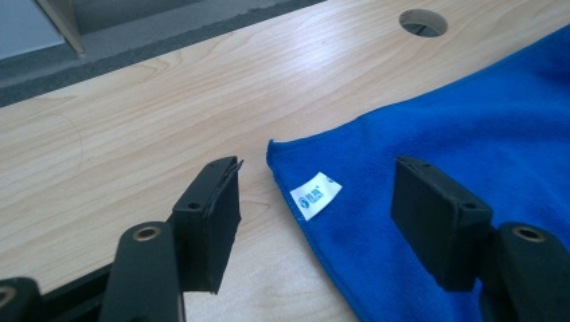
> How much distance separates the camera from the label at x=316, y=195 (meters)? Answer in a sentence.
Looking through the camera, the label at x=316, y=195 is about 0.190m away.
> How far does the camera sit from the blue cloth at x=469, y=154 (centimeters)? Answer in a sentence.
The range from the camera to the blue cloth at x=469, y=154 is 20.8cm.
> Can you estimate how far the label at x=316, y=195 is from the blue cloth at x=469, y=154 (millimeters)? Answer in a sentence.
The segment joining the blue cloth at x=469, y=154 and the label at x=316, y=195 has a length of 116mm.
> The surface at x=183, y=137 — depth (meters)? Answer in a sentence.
The estimated depth of the surface at x=183, y=137 from the camera is 0.225m.
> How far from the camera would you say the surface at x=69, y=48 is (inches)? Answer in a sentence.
The surface at x=69, y=48 sits 44.2in from the camera.
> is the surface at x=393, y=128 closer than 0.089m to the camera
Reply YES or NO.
NO.
